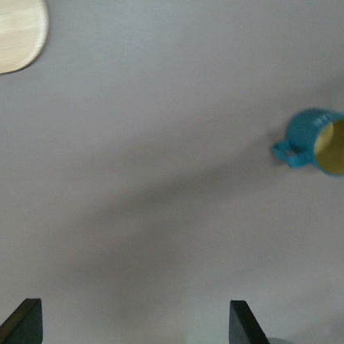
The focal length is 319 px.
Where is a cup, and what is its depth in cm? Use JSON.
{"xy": [330, 141], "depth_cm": 47.0}
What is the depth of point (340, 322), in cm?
61.7
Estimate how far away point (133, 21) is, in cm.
42.9
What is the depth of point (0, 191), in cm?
50.4
